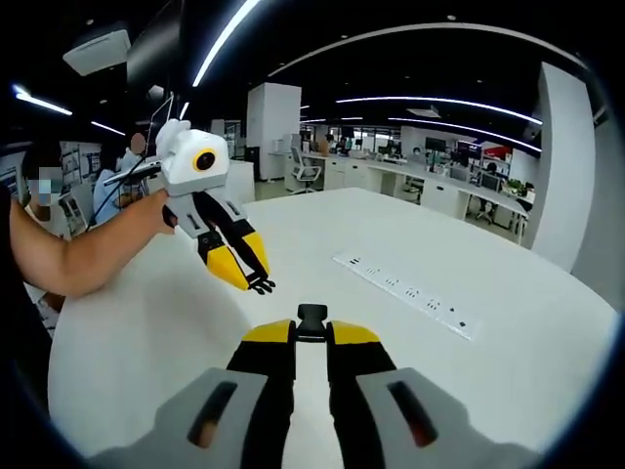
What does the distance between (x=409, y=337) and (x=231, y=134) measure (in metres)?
6.102

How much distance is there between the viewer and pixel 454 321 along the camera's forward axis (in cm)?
22.8

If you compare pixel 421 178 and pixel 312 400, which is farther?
pixel 421 178

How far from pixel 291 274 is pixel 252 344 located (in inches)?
10.57

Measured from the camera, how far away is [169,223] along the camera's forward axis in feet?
0.628

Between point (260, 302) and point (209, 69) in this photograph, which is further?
point (209, 69)

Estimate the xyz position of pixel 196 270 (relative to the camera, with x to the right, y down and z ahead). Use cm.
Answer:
(-20.9, 6.8, 32.9)

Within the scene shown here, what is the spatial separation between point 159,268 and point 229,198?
0.247 m

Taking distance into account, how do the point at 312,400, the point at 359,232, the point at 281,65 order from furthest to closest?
the point at 281,65 > the point at 359,232 > the point at 312,400

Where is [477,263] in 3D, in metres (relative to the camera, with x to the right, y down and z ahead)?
(0.394, 0.073, 0.371)

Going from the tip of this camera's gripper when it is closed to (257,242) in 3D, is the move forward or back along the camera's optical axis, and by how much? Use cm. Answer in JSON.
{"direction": "forward", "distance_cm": 8.1}

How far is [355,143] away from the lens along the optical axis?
474.6cm

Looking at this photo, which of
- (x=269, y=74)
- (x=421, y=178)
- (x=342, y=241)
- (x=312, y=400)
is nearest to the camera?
(x=312, y=400)

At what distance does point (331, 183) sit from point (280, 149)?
6.020ft

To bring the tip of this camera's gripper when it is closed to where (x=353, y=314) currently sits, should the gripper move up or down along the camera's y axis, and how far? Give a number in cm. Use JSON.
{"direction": "down", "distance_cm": 5.5}

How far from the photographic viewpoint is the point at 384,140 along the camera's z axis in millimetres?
4570

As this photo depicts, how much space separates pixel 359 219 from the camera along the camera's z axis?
1.956 ft

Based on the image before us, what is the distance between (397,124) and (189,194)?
576.7 cm

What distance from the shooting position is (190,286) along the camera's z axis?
0.286m

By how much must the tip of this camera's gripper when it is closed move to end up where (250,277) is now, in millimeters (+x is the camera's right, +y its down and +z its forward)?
(-70, -12, 62)

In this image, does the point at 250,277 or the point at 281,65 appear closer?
the point at 250,277

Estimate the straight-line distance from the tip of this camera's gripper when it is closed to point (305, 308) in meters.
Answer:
0.017

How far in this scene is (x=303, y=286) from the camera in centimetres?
31.3

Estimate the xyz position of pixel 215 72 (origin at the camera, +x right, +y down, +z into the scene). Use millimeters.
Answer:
(-2043, -3397, 3019)

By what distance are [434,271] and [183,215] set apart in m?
0.422

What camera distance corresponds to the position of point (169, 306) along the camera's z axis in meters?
0.239

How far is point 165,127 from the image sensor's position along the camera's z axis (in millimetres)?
157
